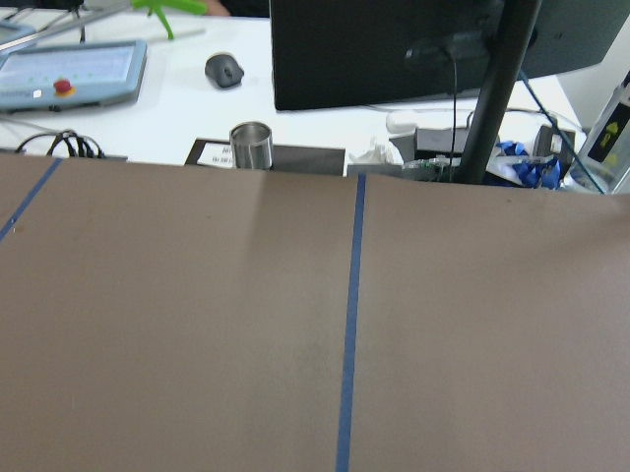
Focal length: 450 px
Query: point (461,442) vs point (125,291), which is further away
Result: point (125,291)
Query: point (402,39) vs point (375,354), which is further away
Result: point (402,39)
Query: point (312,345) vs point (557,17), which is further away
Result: point (557,17)
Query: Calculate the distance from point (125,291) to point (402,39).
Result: 439 mm
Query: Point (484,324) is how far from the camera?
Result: 437 mm
